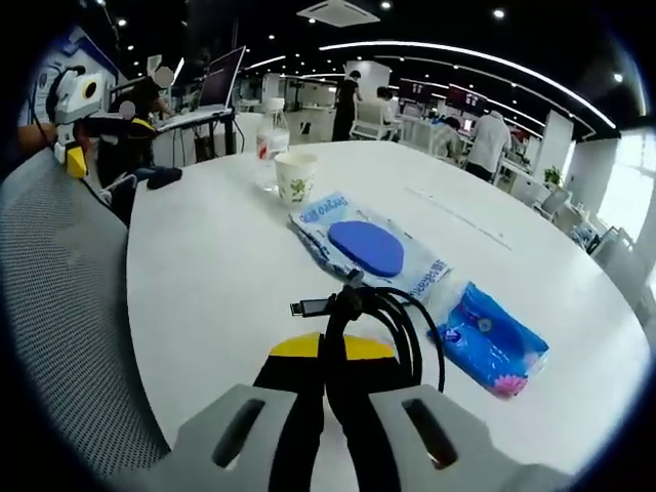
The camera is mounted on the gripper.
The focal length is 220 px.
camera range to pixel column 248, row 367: 14.4 centimetres.
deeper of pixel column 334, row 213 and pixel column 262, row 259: Pixel column 334, row 213.
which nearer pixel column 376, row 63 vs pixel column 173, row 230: Pixel column 173, row 230.
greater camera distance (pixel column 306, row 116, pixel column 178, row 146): Pixel column 306, row 116.
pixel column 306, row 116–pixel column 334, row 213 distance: 544.5 centimetres.
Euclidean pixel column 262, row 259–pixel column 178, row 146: 166.9 centimetres.
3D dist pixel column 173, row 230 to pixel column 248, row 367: 24.9 centimetres.
